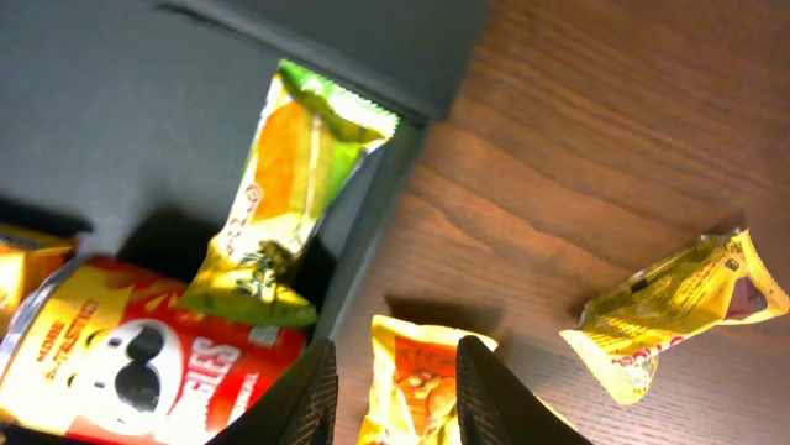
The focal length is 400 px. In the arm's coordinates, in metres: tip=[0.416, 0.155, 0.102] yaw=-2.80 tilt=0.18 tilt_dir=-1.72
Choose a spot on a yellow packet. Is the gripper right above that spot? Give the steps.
Yellow packet: at (709, 286)
Going straight down, the gripper lands at: (373, 236)
Offset right in the image ≈ 0.163 m
Offset up in the image ≈ -0.022 m
Image right, in the arm's axes = (cos(yaw), sin(yaw)) = (cos(-2.80), sin(-2.80)) = (-0.942, -0.335)
Image up, in the arm's axes = (-sin(yaw), cos(yaw)) = (0.335, -0.942)
Move = offset right * image right + offset up * image up = 0.163 * (-0.942, -0.335) + (-0.022) * (0.335, -0.942) = (-0.161, -0.034) m
Target = tip + move = (0.416, 0.155) + (-0.161, -0.034) = (0.255, 0.121) m
Distance to move = sqrt((-0.161)^2 + (-0.034)^2) = 0.165 m
Lined up (within 0.02 m)? 0.165 >= 0.02, so no
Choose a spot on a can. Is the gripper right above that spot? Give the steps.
Can: at (130, 370)
Going straight down, the gripper lands at: (373, 236)
Offset right in the image ≈ -0.091 m
Offset up in the image ≈ -0.032 m
Image right, in the arm's axes = (cos(yaw), sin(yaw)) = (cos(-2.80), sin(-2.80)) = (-0.942, -0.335)
Image up, in the arm's axes = (-sin(yaw), cos(yaw)) = (0.335, -0.942)
Move = offset right * image right + offset up * image up = -0.091 * (-0.942, -0.335) + (-0.032) * (0.335, -0.942) = (0.075, 0.061) m
Target = tip + move = (0.416, 0.155) + (0.075, 0.061) = (0.491, 0.216) m
Distance to move = sqrt(0.075^2 + 0.061^2) = 0.097 m
Lined up (within 0.02 m)? 0.097 >= 0.02, so no
